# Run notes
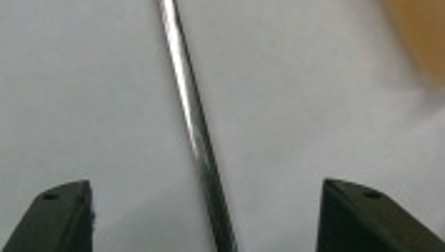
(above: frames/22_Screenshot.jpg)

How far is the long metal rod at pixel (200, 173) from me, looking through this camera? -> 13.6cm.
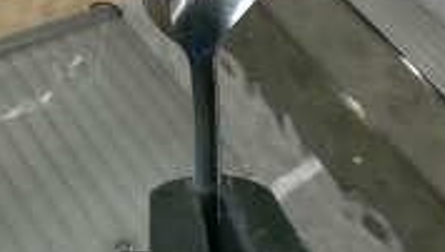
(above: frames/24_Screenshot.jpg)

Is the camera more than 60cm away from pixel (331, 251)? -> No.
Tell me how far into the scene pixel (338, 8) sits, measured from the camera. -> 23.6cm.
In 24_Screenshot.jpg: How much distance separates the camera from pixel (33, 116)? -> 24.5cm.
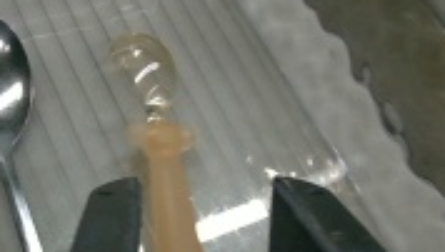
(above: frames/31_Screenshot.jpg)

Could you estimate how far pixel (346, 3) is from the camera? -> 21.4cm.
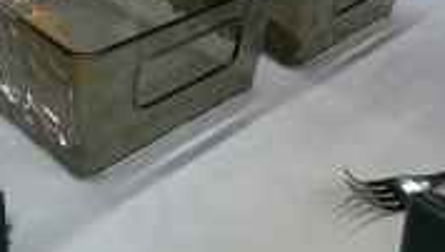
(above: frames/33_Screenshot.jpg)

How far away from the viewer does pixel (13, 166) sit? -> 28.5cm.
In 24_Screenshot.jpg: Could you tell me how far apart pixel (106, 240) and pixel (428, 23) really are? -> 25.7cm.
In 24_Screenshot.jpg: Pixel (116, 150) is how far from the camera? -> 24.6cm.
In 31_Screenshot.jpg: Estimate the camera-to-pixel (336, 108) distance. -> 23.2cm.
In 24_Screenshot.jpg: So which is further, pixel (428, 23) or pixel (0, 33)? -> Pixel (428, 23).
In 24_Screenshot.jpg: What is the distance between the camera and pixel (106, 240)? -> 21.9cm.
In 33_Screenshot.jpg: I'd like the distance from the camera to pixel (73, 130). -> 26.5cm.
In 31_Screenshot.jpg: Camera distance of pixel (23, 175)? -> 18.7cm.
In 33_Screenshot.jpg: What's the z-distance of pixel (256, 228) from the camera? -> 27.5cm.
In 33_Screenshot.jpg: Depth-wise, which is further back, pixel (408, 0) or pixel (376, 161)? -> Pixel (408, 0).
